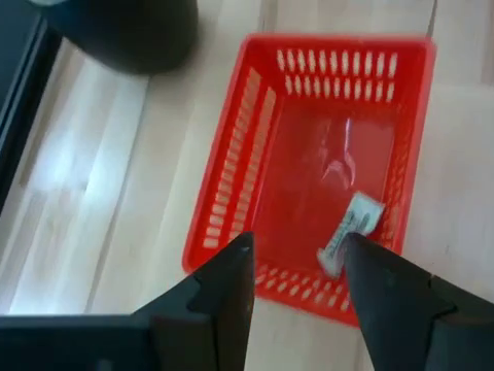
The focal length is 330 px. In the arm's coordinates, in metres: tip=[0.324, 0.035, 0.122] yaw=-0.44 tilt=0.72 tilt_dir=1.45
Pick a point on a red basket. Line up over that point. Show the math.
Red basket: at (231, 177)
Spot straight below the gripper: (333, 272)
Error right in the picture ≈ -0.058 m
Error up in the picture ≈ 0.058 m
Picture right, in the arm's axes = (cos(yaw), sin(yaw)) = (cos(-0.44), sin(-0.44)) = (0.905, -0.426)
Picture up, in the arm's axes = (-sin(yaw), cos(yaw)) = (0.426, 0.905)
Move = error right × picture right + error up × picture up = -0.058 × (0.905, -0.426) + 0.058 × (0.426, 0.905) = (-0.028, 0.077) m
Target = tip + move = (0.324, 0.035) + (-0.028, 0.077) = (0.296, 0.112) m
Distance to move = √((-0.028)² + 0.077²) = 0.082 m
Already lined up (within 0.02 m)? 0.082 ≥ 0.02, so no
